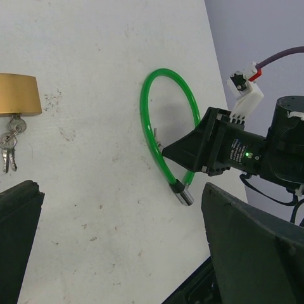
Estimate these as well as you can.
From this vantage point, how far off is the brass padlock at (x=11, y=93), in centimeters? 29.2
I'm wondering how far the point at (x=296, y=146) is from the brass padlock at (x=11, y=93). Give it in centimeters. 33.7
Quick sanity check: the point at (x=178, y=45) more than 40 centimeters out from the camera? yes
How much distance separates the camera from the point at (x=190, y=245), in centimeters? 53.6
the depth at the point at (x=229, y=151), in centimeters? 40.1
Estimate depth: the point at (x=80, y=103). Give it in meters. 0.382
